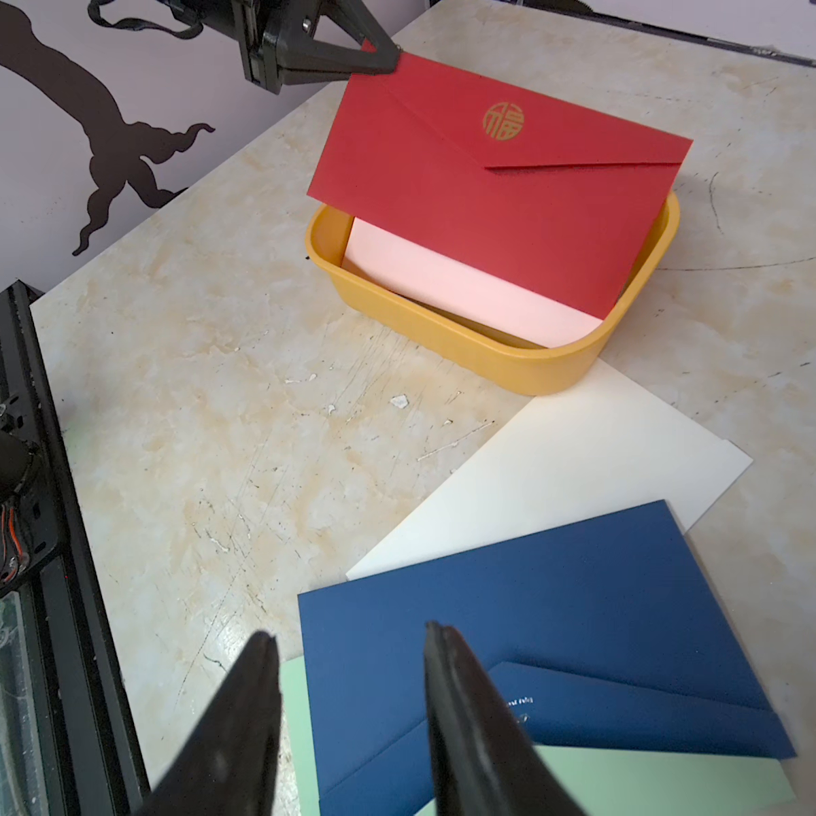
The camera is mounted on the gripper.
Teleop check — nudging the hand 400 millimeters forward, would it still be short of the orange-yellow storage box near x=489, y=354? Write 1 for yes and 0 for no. 0
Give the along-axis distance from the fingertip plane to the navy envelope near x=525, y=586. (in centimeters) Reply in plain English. To be level with the navy envelope near x=525, y=586, the gripper must still advance 12.6 centimeters.
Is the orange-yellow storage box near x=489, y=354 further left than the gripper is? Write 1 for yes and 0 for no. 0
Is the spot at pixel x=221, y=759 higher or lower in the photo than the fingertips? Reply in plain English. In the photo, the spot at pixel x=221, y=759 appears lower than the fingertips.
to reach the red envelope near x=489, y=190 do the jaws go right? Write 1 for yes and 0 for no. 1
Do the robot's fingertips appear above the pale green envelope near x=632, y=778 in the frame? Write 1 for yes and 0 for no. 1.
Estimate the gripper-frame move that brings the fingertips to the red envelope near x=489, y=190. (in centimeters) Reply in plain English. In the end effector's own frame, reaching the red envelope near x=489, y=190 takes a move of 8.9 centimeters to the right, 6.4 centimeters up and 26.5 centimeters forward.
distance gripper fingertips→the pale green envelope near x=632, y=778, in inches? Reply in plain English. The pale green envelope near x=632, y=778 sits 8.2 inches from the gripper's fingertips.
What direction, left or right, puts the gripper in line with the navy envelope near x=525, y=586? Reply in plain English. In this image, the navy envelope near x=525, y=586 sits on the gripper's right.
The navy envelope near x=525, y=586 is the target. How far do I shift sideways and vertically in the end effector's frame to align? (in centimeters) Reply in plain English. To center the navy envelope near x=525, y=586 on the tool axis, the gripper moves 9.8 centimeters to the right and 12.2 centimeters down.
